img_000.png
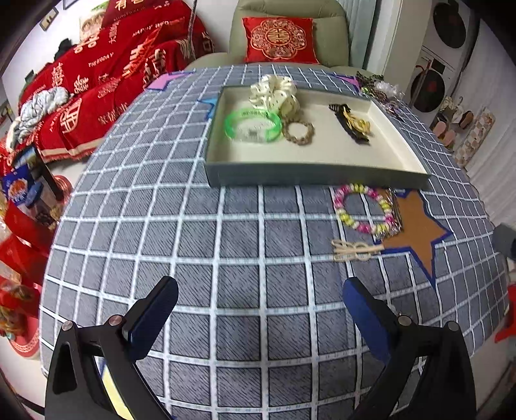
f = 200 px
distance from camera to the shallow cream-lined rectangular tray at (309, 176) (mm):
195
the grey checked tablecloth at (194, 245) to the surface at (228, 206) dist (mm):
51
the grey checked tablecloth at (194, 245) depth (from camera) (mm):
170
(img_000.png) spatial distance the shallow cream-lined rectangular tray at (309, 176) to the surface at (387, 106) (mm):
390
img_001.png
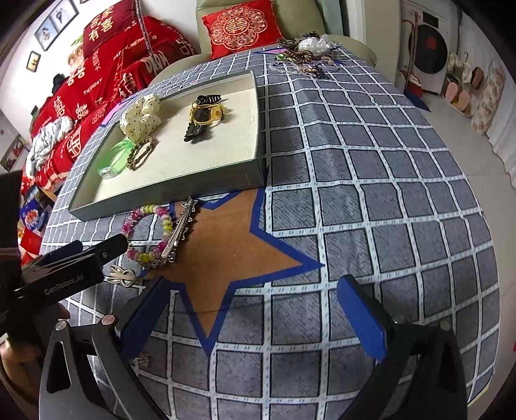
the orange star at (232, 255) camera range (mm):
150
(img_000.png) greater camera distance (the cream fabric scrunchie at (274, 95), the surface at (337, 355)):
cream fabric scrunchie at (274, 95)
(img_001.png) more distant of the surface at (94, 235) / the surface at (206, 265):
surface at (94, 235)
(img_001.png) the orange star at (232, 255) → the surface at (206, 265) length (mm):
23
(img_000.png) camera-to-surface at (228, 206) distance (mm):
191
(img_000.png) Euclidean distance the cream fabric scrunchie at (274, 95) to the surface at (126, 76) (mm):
1125
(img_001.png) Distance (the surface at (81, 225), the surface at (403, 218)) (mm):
403
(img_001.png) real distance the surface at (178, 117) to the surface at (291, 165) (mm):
214
